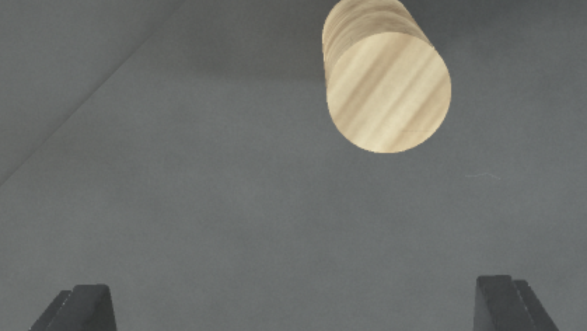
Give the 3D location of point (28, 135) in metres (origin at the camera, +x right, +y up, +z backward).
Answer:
(-0.091, 0.010, -0.243)

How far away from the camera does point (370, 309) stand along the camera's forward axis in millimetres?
266

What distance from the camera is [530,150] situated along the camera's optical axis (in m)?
0.239

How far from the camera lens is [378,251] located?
256mm

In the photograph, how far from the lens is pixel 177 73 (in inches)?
9.10

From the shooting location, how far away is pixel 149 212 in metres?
0.251

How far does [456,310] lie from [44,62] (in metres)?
0.176

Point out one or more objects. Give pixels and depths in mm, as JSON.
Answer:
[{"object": "cylinder", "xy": [383, 75], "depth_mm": 164}]

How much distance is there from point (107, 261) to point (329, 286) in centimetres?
8.5

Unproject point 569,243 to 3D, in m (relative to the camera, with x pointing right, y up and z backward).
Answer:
(0.105, -0.029, -0.253)

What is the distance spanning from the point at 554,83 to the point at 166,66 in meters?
0.131

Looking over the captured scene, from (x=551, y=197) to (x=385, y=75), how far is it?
114 millimetres

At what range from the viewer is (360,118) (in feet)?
0.554

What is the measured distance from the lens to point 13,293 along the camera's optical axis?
26.8 cm

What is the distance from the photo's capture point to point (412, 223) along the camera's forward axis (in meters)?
0.251
